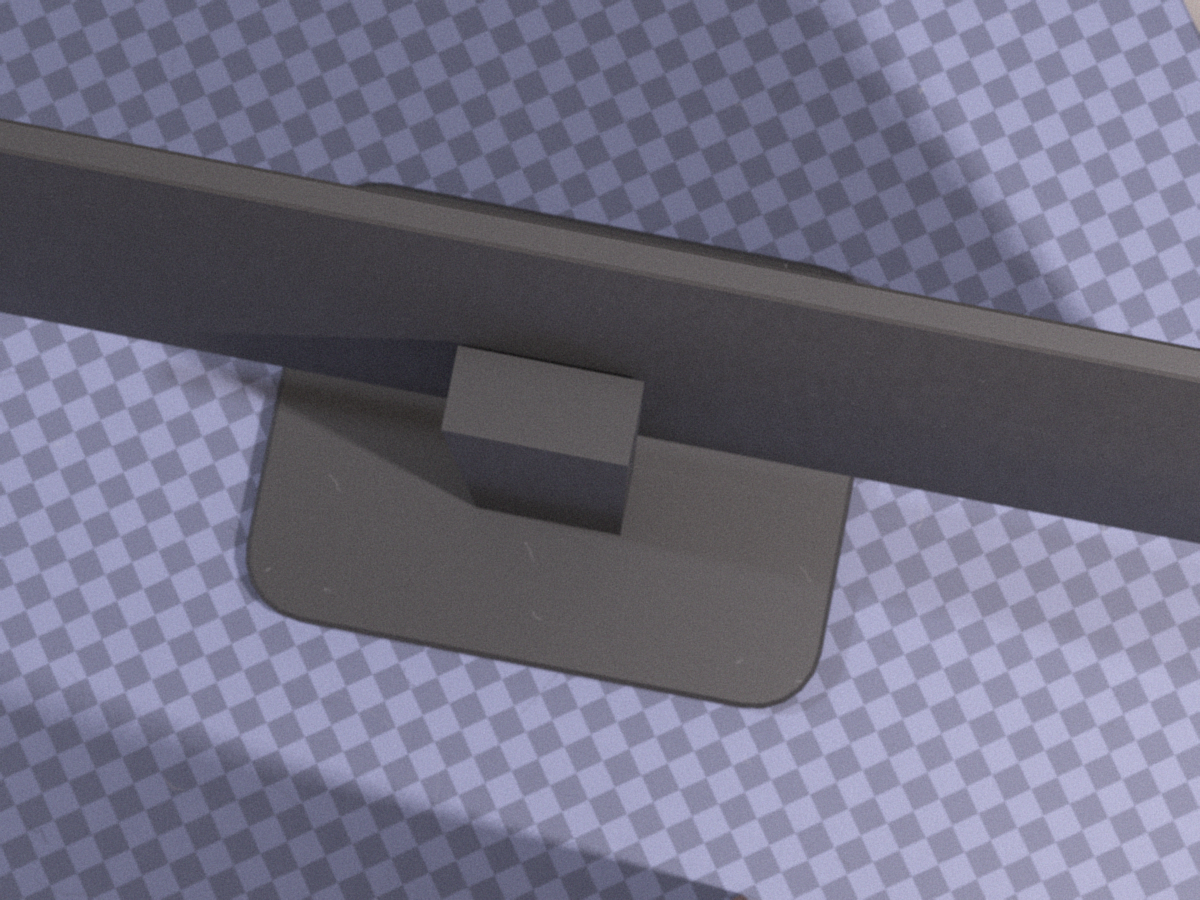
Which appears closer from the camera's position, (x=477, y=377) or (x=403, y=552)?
(x=477, y=377)

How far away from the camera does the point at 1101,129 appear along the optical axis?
1.195 metres

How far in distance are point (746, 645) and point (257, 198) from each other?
47.9 cm

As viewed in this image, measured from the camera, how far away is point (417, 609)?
1.166 m

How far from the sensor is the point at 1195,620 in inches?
46.29

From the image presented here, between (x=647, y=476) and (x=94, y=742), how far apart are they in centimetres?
23.1

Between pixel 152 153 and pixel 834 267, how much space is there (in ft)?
1.652

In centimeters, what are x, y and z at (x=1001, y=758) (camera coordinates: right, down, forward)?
(15.1, 11.6, 117.0)

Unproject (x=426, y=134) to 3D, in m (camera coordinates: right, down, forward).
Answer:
(-0.067, -0.121, 1.194)

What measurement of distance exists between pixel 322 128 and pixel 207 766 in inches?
9.72

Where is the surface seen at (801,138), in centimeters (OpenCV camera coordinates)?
(7.7, -11.9, 119.4)

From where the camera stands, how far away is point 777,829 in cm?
116.7

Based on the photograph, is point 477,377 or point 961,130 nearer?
point 477,377

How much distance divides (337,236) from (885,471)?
0.320 meters

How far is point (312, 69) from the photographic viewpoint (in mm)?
1197

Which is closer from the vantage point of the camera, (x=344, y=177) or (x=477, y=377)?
(x=477, y=377)

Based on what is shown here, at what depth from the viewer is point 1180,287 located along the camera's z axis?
1.189 meters

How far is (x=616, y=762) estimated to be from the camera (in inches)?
46.06

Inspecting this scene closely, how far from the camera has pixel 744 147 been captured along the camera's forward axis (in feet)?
3.917

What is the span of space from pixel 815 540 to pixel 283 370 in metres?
0.210

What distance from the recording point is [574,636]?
1.165 metres
